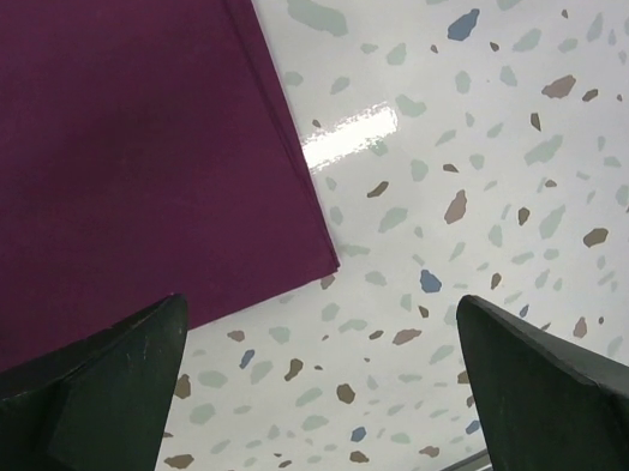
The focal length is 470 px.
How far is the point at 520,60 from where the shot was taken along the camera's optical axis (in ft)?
0.849

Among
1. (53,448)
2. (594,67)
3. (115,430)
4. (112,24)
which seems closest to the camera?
(53,448)

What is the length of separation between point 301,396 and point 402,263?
119 millimetres

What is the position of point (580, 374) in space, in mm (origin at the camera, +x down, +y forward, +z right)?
(25, 82, 48)

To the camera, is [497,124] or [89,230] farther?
[497,124]

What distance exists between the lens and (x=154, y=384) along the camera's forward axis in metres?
0.122

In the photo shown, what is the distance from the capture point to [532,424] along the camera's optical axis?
9.6 cm

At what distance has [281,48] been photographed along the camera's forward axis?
0.233 m

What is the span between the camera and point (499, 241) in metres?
0.308

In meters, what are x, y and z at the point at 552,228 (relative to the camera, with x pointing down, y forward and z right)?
(-0.005, 0.312, 0.160)

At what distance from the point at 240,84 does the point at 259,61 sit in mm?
14

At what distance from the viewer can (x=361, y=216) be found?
0.279 m

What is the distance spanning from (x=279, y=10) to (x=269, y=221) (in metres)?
0.107

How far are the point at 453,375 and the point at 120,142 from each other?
277mm

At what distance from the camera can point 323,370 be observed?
0.323m

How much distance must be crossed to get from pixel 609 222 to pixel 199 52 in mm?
285

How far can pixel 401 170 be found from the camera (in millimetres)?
272

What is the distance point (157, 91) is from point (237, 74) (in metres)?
0.038

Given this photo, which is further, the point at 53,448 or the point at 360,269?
the point at 360,269

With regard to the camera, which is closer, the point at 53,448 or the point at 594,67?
the point at 53,448

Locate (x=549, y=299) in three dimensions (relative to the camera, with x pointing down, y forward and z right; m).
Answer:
(0.047, 0.338, 0.172)

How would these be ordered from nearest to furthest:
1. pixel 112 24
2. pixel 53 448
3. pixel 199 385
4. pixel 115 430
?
pixel 53 448 < pixel 115 430 < pixel 112 24 < pixel 199 385

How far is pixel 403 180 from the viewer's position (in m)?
0.275
